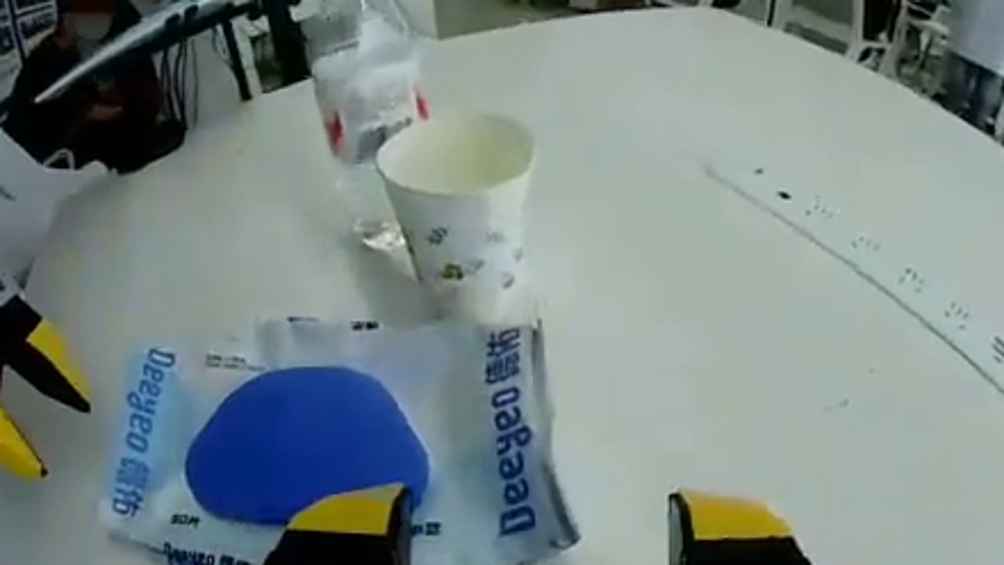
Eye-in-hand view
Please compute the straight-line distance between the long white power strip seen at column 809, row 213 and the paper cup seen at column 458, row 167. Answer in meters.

It's about 0.246 m.

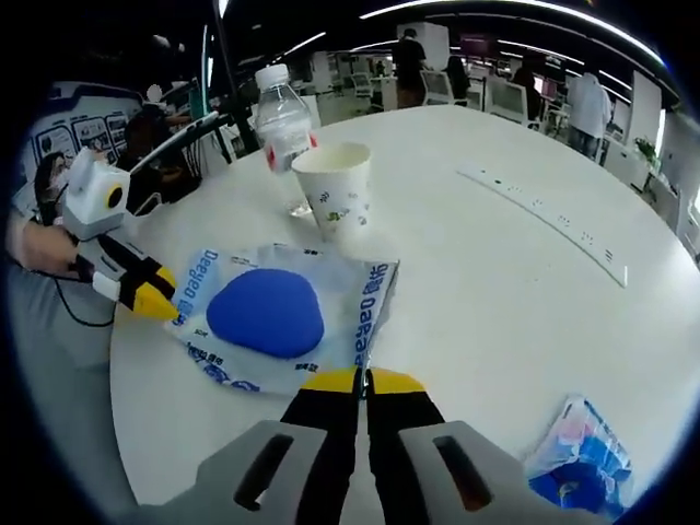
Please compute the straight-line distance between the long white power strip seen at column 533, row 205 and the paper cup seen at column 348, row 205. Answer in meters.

It's about 0.251 m.

